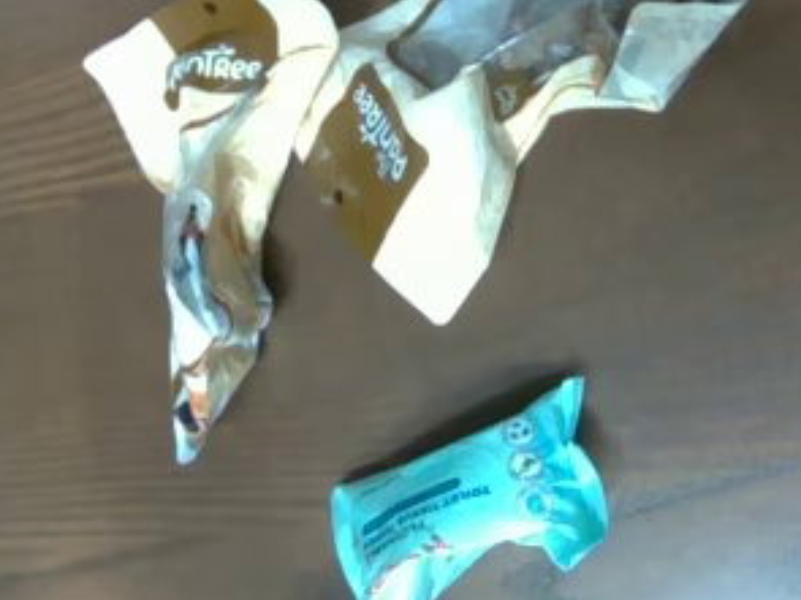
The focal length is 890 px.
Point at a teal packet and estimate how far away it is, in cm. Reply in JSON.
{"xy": [506, 487], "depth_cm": 33.5}
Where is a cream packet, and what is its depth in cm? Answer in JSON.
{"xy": [576, 25], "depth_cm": 36.3}
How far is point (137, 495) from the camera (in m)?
0.444
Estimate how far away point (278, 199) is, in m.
0.441
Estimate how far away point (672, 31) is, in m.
0.334
